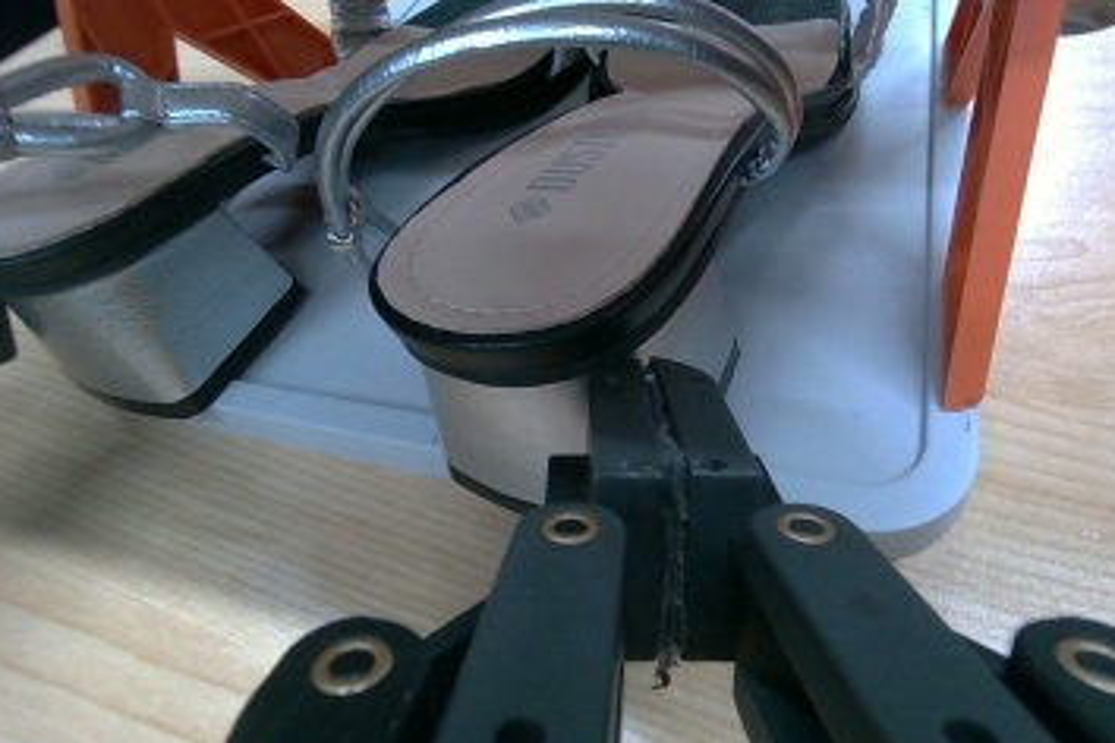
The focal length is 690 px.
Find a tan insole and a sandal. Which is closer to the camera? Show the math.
Tan insole: at (540, 237), depth ≈ 10.7 cm
Sandal: at (89, 240), depth ≈ 14.1 cm
Depths: 10.7 < 14.1
Closer to the camera: tan insole
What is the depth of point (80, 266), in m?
0.142
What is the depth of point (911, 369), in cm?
14.4
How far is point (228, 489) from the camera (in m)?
0.171
